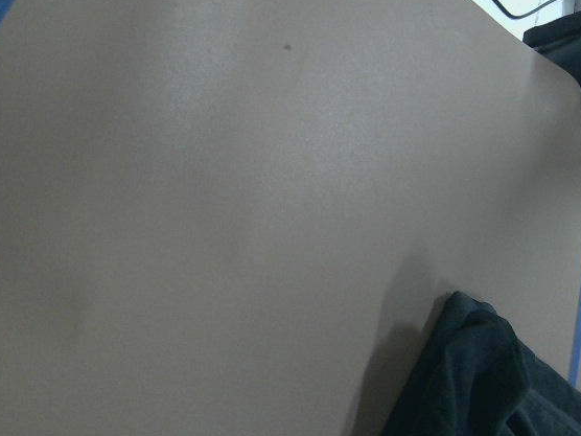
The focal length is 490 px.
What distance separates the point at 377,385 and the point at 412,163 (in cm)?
13.0

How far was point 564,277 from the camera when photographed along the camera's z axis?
1.132 feet

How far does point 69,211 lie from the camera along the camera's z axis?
8.03 inches

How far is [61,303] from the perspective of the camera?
0.198 m

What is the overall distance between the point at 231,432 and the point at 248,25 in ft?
0.657

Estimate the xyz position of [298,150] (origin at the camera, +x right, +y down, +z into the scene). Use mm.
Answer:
(4, -36, 258)

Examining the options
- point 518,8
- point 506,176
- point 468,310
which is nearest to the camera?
point 468,310

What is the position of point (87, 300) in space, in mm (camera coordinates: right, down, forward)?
(-84, 34, 203)

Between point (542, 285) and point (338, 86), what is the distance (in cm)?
20.1

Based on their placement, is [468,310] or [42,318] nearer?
[42,318]

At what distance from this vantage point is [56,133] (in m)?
0.206

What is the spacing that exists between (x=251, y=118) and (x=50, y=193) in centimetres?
9.9

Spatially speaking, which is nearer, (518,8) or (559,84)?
(559,84)

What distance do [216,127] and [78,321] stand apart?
0.107 metres

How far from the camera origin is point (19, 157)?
0.198m

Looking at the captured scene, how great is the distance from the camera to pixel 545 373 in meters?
0.314

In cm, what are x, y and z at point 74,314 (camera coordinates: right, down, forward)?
(-8.8, 3.9, 20.0)

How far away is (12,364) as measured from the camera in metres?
0.188

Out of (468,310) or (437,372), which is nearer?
(437,372)

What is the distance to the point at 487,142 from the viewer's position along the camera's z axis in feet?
1.069

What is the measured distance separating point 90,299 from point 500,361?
0.200m

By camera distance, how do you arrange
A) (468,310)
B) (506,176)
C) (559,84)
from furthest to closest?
(559,84) > (506,176) > (468,310)

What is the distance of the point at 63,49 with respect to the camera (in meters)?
0.212
